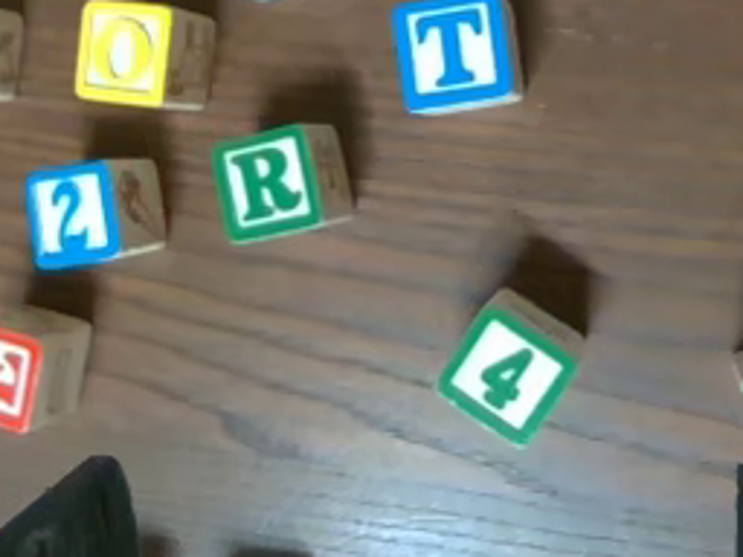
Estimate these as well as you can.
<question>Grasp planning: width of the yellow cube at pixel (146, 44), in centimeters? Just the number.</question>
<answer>4.0</answer>
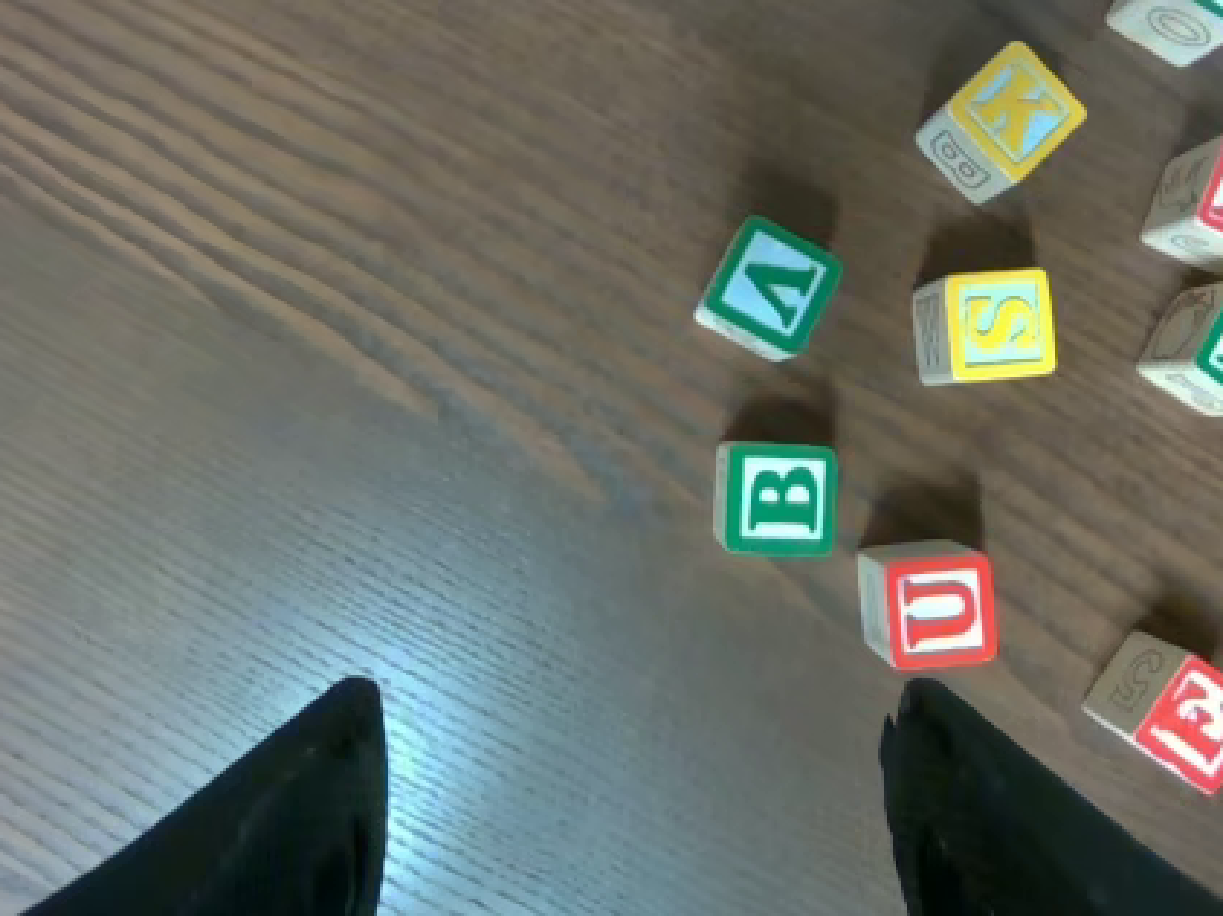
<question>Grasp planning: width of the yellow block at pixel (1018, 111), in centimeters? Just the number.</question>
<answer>3.0</answer>
